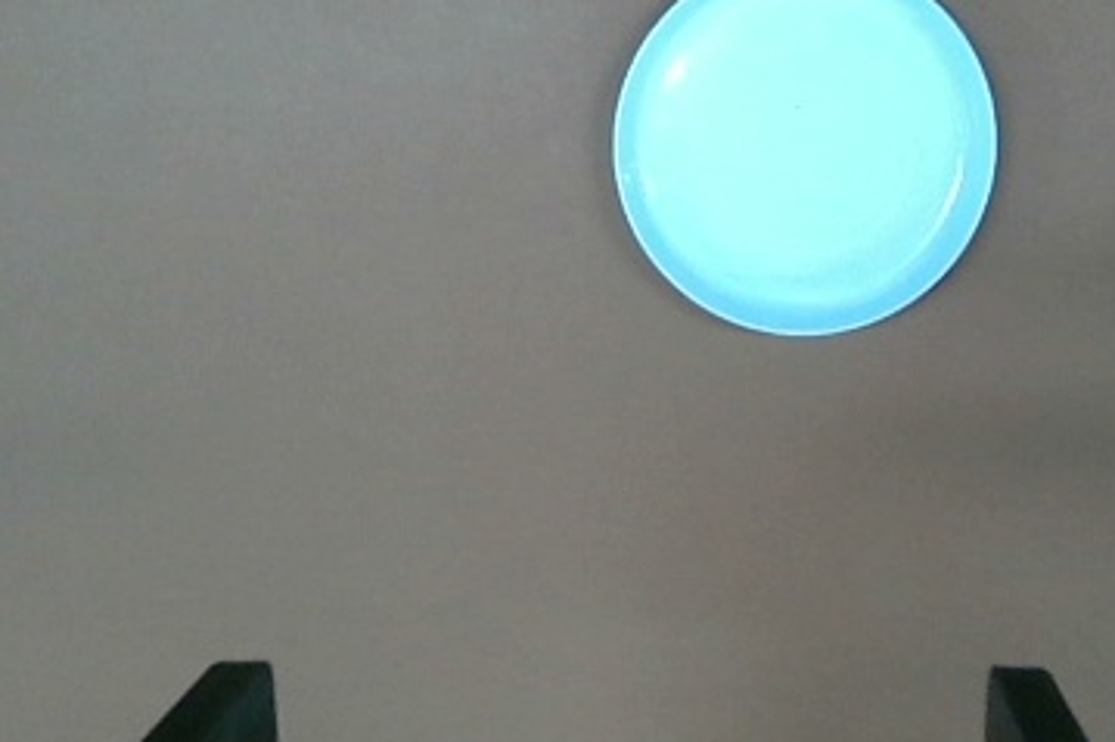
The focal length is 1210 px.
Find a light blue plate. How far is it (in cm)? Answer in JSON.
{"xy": [802, 125], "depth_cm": 59.8}
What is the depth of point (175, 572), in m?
0.653
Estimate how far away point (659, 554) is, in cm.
63.8
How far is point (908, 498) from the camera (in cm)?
62.7
